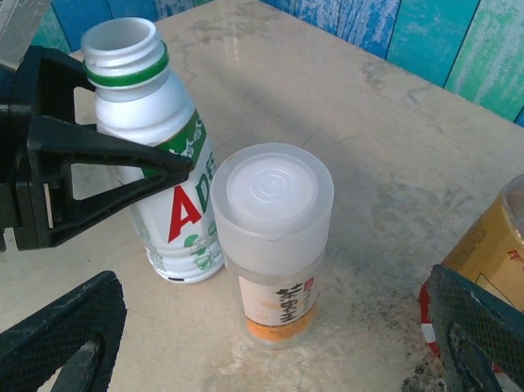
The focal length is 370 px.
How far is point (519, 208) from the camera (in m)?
0.17
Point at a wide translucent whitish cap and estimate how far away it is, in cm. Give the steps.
Pixel: (272, 191)
Opposite edges: (272, 144), (272, 273)
Size in pixels = 273 − 144 = 129 px
Actual size ≈ 6.3 cm
Distance = focal length × actual size ÷ size in pixels = 370 × 6.3 ÷ 129 = 18.1 cm
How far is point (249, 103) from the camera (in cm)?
45.6
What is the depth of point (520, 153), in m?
0.39
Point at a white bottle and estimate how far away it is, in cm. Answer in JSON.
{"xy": [144, 106], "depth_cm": 18.2}
